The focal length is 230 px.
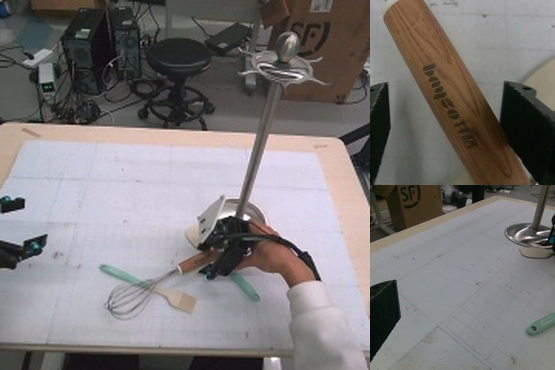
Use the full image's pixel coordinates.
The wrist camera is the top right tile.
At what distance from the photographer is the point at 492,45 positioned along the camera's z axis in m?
0.13

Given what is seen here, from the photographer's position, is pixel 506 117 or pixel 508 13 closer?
pixel 506 117

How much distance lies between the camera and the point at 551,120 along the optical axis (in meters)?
0.07

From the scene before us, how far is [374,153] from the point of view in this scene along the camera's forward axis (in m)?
0.07

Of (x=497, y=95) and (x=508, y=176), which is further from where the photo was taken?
(x=497, y=95)

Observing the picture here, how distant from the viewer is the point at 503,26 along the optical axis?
0.13m

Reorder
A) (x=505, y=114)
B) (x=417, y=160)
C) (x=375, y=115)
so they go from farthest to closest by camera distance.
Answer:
1. (x=417, y=160)
2. (x=505, y=114)
3. (x=375, y=115)

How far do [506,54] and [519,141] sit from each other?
60mm

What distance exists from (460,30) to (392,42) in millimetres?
38

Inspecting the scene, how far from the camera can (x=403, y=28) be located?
0.10 meters

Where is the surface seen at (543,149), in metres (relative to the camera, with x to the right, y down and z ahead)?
(0.022, 0.016, 0.069)

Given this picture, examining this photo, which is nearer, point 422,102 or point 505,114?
point 505,114

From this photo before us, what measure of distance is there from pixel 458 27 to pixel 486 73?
0.03 metres

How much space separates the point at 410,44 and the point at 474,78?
43 mm

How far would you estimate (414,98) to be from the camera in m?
0.12

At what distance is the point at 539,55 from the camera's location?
0.13 metres

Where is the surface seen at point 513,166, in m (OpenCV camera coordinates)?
(0.018, 0.027, 0.087)

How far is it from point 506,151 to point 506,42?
6.6cm

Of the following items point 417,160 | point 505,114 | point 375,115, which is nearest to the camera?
point 375,115

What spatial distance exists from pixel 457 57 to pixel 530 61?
0.171 ft

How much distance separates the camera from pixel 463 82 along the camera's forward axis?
0.10 meters

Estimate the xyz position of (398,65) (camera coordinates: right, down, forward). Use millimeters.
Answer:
(-34, -15, 119)

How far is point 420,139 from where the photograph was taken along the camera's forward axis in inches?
4.54
